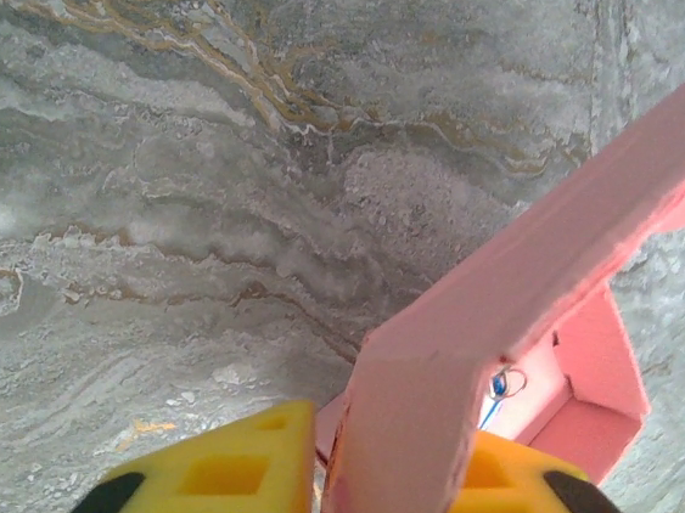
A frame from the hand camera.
- camera depth of the spot at pixel (243, 198) (inches): 7.2
- the spot at pixel (445, 224) distance from viewpoint (inches): 9.1
- the spot at pixel (110, 55) z-depth (inches): 6.2
- nearer of the spot at pixel (405, 298) and the spot at pixel (653, 278): spot at pixel (405, 298)
